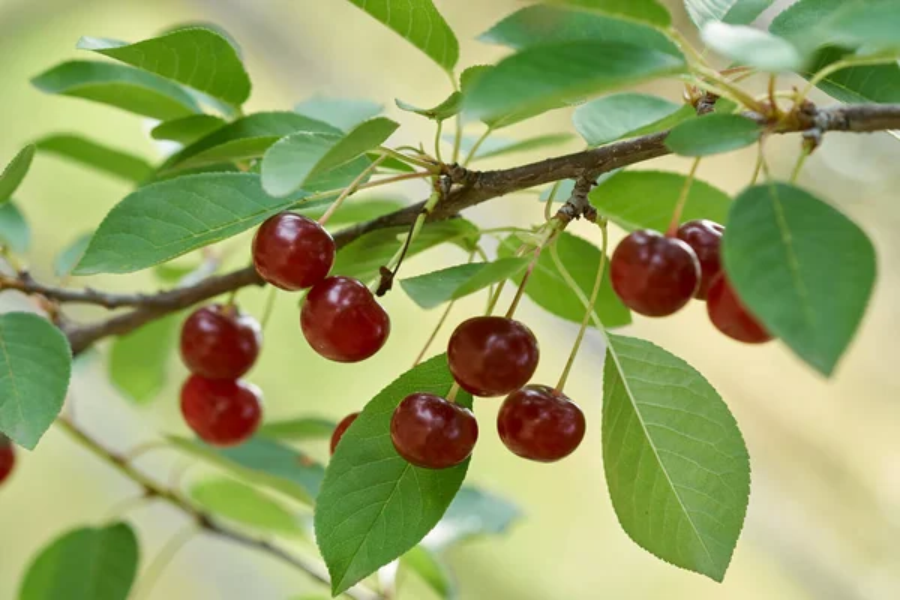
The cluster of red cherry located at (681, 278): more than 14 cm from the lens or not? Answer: yes
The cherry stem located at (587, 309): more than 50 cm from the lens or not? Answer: no
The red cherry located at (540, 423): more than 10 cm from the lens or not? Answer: yes
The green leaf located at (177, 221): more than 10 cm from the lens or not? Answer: yes
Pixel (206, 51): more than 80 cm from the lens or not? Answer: no
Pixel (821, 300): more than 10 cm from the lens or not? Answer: yes
